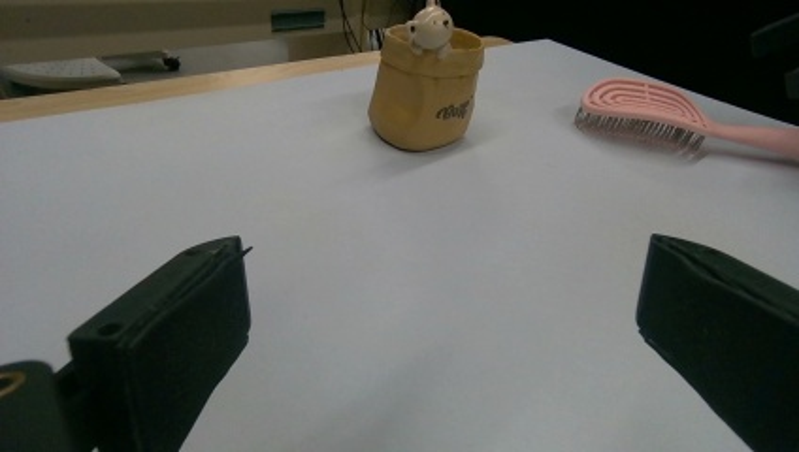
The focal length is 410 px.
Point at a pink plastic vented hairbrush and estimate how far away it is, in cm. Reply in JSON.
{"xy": [634, 108], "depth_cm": 37.8}
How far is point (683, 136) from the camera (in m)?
0.401
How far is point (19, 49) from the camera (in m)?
1.056
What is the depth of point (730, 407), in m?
0.070
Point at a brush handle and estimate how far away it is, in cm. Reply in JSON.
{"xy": [773, 138], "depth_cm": 38.2}
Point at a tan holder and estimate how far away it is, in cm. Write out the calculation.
Pixel: (424, 85)
Endpoints: (377, 78), (473, 97)
Apparent span = sqrt((473 - 377)^2 + (97 - 78)^2) = 98 px
True span ≈ 7.5 cm
Distance = focal length * true span / apparent span = 410 * 7.5 / 98 = 31.4 cm
